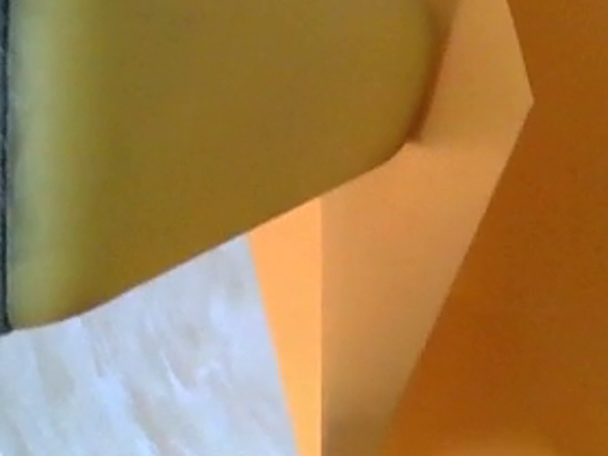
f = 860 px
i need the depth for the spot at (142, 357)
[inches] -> Maybe 7.2 in.
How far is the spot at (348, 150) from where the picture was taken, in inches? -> The camera is 3.0 in from the spot at (348, 150).
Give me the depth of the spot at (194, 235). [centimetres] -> The camera is 6.7 cm from the spot at (194, 235).
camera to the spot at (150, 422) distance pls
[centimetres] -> Roughly 18.3 cm.
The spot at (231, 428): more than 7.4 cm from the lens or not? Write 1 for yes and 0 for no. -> 1
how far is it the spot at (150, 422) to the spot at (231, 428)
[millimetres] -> It comes to 30 mm.
